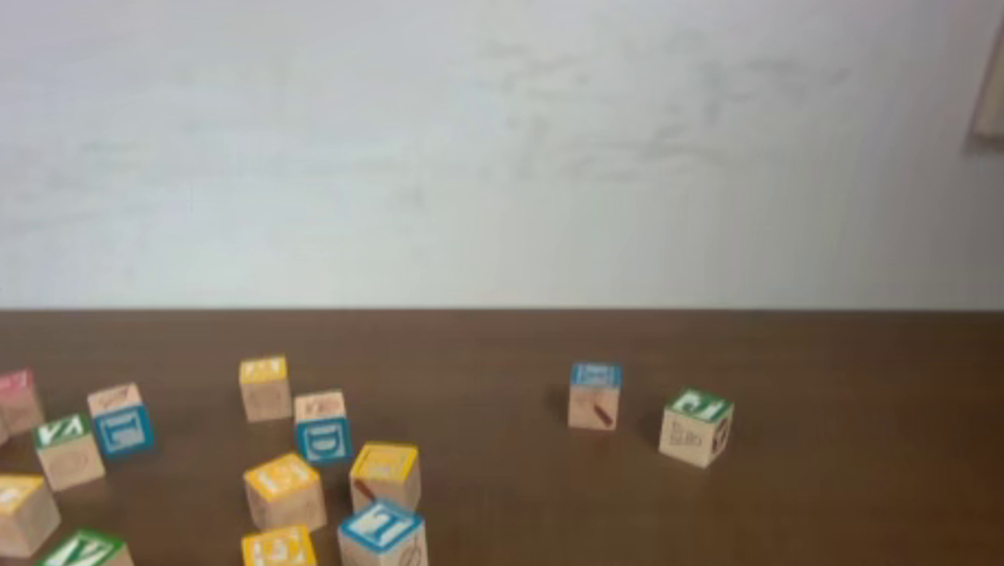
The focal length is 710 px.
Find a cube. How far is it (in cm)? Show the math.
Location: (382, 534)
Endpoints: (342, 555), (427, 548)
Size in pixels = √((427 - 342)² + (555 - 548)²) = 85 px
True size ≈ 4.0 cm
Depth = focal length · true size / size in pixels = 710 · 4.0 / 85 = 33.4 cm
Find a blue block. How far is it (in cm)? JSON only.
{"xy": [123, 426], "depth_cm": 44.3}
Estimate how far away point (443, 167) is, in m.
0.574
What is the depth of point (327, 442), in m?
0.424
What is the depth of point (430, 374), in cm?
52.6
